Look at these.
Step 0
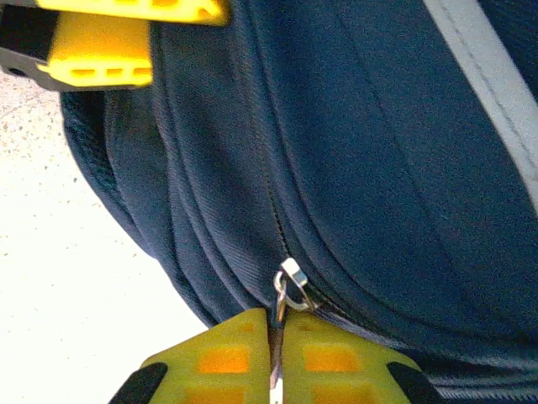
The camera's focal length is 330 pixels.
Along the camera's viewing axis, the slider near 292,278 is 3 inches out.
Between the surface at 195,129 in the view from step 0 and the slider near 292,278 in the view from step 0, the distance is 2 inches.
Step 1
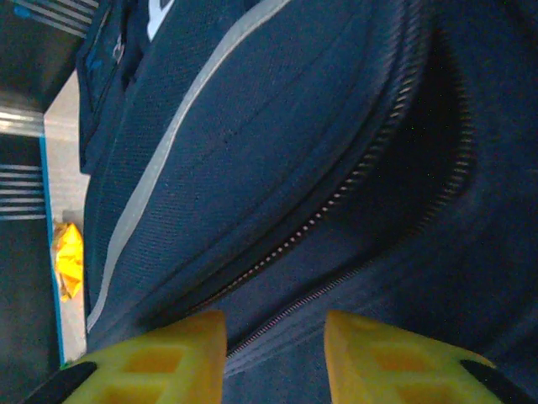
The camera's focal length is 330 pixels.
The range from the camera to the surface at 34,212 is 28 inches.
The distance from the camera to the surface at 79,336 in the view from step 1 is 22 inches.
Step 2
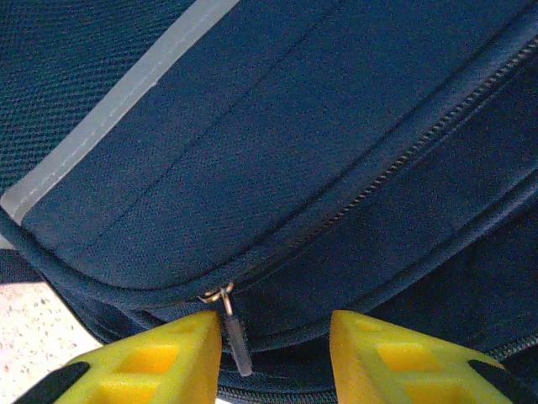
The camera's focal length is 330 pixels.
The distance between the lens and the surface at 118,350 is 3 inches.
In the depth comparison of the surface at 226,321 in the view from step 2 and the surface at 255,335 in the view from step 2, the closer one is the surface at 226,321 in the view from step 2.
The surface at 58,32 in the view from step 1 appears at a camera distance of 20 inches.
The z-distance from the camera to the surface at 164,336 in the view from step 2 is 3 inches.
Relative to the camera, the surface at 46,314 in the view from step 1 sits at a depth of 27 inches.
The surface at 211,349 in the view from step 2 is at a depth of 3 inches.
